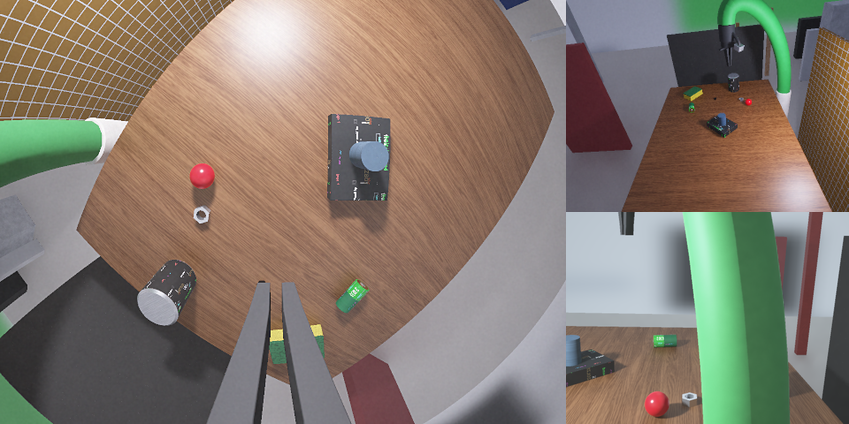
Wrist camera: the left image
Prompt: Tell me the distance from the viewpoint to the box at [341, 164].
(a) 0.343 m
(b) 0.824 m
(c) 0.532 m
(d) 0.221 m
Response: (a)

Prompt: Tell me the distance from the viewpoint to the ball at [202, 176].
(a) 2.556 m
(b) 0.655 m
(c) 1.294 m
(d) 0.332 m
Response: (d)

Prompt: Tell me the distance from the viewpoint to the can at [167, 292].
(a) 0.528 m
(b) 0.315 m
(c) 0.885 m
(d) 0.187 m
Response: (b)

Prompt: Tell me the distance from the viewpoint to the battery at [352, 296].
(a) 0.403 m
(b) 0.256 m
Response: (a)

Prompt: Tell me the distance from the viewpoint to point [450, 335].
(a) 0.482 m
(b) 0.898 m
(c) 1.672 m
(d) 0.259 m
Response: (c)

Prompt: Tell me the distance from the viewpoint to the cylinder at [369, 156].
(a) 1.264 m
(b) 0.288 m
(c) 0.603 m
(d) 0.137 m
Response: (b)

